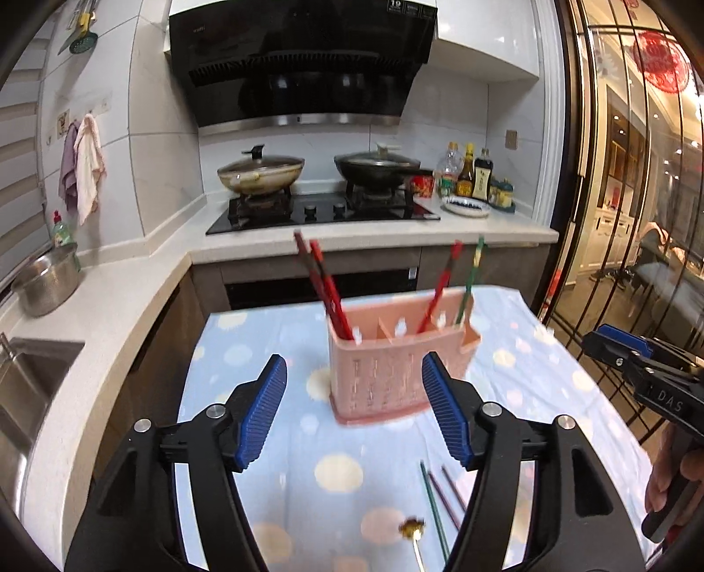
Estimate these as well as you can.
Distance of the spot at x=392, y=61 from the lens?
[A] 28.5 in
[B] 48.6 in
[A]

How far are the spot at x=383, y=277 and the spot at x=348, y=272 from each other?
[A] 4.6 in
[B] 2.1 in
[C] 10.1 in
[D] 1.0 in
[A]

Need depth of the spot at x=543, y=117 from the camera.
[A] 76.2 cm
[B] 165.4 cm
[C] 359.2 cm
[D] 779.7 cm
[A]

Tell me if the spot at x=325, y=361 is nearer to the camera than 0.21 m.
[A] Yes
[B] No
[B]

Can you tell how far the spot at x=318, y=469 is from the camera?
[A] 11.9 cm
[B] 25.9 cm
[B]

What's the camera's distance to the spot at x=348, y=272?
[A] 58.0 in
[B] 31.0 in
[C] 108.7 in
[B]

